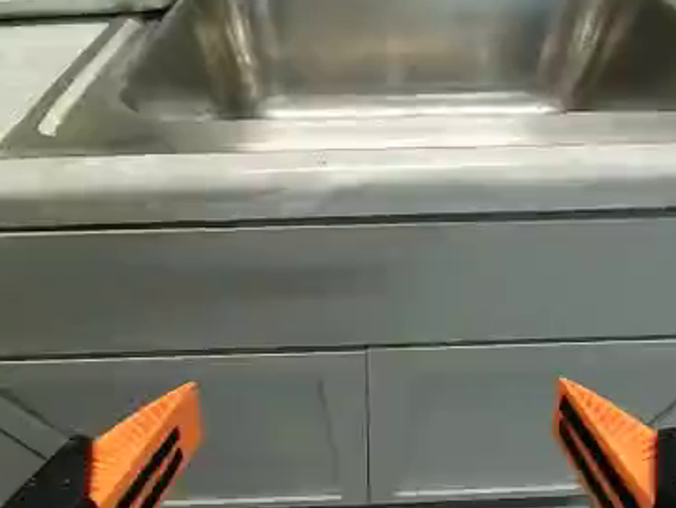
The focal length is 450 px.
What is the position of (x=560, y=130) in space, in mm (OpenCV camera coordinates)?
(153, -85, 307)

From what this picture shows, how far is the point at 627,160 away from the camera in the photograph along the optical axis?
28.6 centimetres

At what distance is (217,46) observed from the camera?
0.544 metres

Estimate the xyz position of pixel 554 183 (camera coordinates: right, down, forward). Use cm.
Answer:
(14.6, -4.7, 29.7)

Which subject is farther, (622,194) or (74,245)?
(74,245)

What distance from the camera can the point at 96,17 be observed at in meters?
0.506

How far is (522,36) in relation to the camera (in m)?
0.610

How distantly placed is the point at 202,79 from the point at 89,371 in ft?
1.029

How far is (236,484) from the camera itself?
0.667 m

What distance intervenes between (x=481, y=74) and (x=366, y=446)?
1.755 ft

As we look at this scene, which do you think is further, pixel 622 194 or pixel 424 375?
pixel 424 375

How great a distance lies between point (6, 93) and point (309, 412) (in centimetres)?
41.0

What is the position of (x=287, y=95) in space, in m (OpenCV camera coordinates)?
(-0.070, -0.226, 0.674)

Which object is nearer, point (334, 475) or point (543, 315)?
point (543, 315)

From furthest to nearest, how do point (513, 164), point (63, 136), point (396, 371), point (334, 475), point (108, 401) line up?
point (334, 475) > point (108, 401) > point (396, 371) > point (63, 136) > point (513, 164)

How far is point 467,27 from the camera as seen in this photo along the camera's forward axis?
611 mm

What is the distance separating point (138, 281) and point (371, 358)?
21.2 centimetres

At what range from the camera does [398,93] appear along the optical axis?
665 millimetres

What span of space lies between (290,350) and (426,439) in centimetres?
24.3

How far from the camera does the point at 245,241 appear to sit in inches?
13.36

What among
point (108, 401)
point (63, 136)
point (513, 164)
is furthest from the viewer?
point (108, 401)

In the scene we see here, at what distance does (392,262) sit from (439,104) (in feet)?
1.348

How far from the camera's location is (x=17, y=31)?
0.499m
